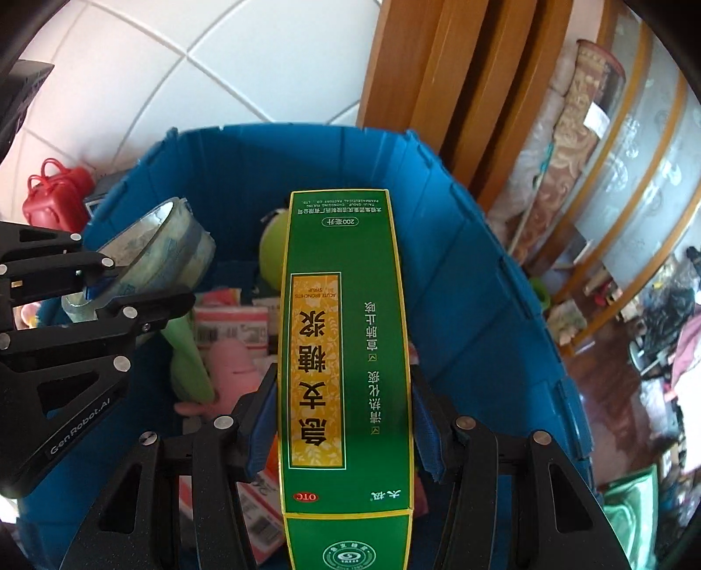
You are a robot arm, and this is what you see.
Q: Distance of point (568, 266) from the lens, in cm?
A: 102.9 centimetres from the camera.
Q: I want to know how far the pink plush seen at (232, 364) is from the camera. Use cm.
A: Roughly 26.5 centimetres.
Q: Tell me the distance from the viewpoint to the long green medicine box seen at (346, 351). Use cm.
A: Approximately 10.6 centimetres.
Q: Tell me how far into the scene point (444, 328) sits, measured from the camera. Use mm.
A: Estimated at 281 millimetres.
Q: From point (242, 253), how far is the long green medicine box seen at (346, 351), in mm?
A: Close to 456 millimetres.
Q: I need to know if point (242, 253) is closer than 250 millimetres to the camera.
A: no
